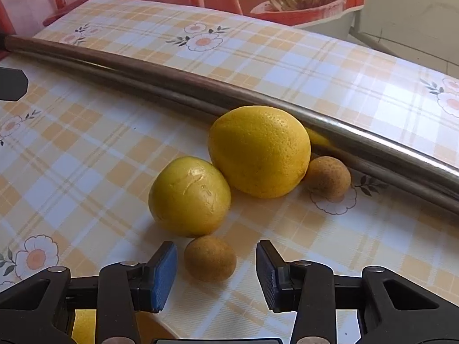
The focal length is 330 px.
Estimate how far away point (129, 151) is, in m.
0.253
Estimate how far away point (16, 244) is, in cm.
21.3
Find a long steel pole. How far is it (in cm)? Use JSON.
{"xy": [387, 154], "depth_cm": 18.8}
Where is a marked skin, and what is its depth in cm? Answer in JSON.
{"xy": [190, 197], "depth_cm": 17.4}
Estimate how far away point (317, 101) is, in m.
0.263
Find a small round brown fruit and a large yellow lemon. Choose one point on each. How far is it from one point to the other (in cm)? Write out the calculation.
Small round brown fruit: at (210, 258), depth ≈ 16.9 cm
Large yellow lemon: at (259, 151), depth ≈ 17.9 cm
Difference in the image plane ≈ 6.2 cm
Depth difference = 17.9 - 16.9 = 1.0 cm
Straight-line distance = √(difference in the image plane² + depth difference²) = √(6.2² + 1.0²) = 6.3 cm
